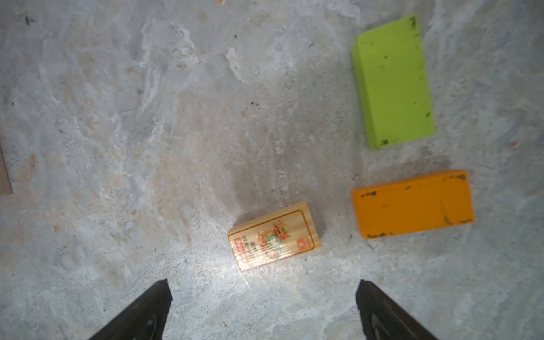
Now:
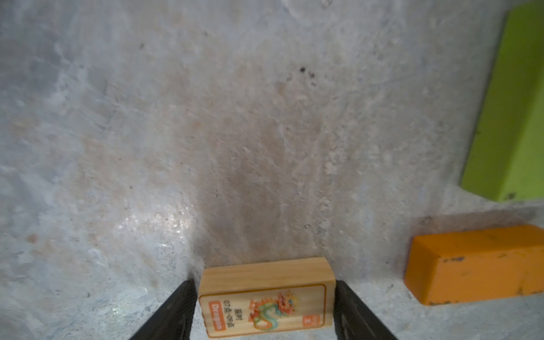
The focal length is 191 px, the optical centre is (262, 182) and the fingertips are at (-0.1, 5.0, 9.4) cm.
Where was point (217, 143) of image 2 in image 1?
[217, 147]
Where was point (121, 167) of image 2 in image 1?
[174, 167]
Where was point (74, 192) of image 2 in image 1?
[154, 183]
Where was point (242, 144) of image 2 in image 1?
[229, 145]
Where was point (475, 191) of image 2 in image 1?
[372, 147]
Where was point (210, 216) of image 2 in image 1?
[217, 189]
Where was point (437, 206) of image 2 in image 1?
[360, 165]
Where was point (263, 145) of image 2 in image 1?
[239, 144]
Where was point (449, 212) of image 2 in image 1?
[371, 168]
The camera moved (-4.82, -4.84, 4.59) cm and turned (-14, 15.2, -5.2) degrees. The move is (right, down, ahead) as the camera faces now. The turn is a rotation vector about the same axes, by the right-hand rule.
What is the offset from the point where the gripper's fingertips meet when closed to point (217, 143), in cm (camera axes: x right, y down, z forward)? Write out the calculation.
In image 1: (217, 147)
Lens distortion: small
Without the rotation = (217, 147) rotated by (14, -15.2, 5.2) degrees = (158, 81)
Shift in y = 81 - 143 = -62 px
Pixels from centre = 81 - 182 = -101 px
Depth = (focal length * move down - pixels from centre * move ahead) / shift = (191 * (-4.84) - (-101) * 4.59) / (-62) = (-924.44 - (-463.59)) / (-62) = -460.85 / (-62) = 7.4 cm
Right of the camera = (x - centre x) * depth / focal length = (217 - 262) * 7.4 / 191 = -1.7 cm
Down from the camera = (y - centre y) * depth / focal length = (143 - 182) * 7.4 / 191 = -1.5 cm
Offset = (right, down, depth) - fingertips = (-1.7, -1.5, 7.4) - (-0.1, 5.0, 9.4) = (-1.6, -6.5, -2.0) cm
Between the fingers? no
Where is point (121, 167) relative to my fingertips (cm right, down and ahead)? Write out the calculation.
In image 1: (174, 167)
Lens distortion: small
Without the rotation = (174, 167) rotated by (14, -15.2, 5.2) degrees = (98, 97)
Shift in y = 97 - 167 = -70 px
Pixels from centre = 97 - 182 = -85 px
Depth = (focal length * move down - pixels from centre * move ahead) / shift = (191 * (-4.84) - (-85) * 4.59) / (-70) = (-924.44 - (-390.15)) / (-70) = -534.29 / (-70) = 7.6 cm
Right of the camera = (x - centre x) * depth / focal length = (121 - 262) * 7.6 / 191 = -5.6 cm
Down from the camera = (y - centre y) * depth / focal length = (167 - 182) * 7.6 / 191 = -0.6 cm
Offset = (right, down, depth) - fingertips = (-5.6, -0.6, 7.6) - (-0.1, 5.0, 9.4) = (-5.5, -5.6, -1.8) cm
Between the fingers? no
